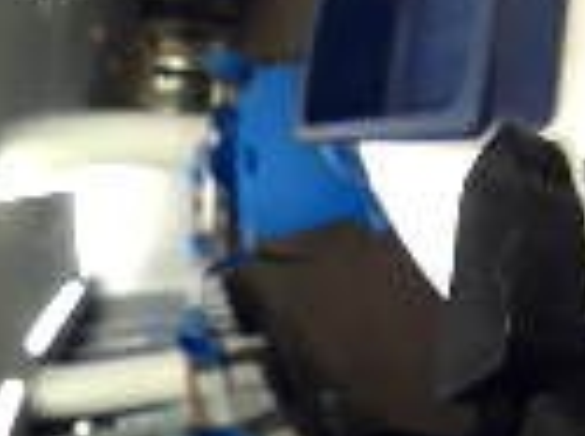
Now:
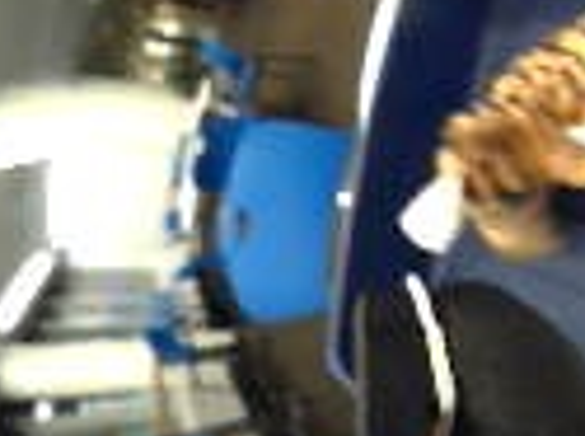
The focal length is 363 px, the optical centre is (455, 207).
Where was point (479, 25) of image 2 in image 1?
out of view
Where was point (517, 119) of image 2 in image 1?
moved
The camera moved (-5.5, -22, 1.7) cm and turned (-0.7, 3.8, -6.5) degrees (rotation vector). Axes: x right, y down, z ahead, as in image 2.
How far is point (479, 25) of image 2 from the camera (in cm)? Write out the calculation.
Same point in image 1: out of view, so can't triangulate
Depth ≈ 32.9 cm
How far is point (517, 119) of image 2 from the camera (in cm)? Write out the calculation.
Same point in image 1: it moved, so can't triangulate
Depth ≈ 18.9 cm
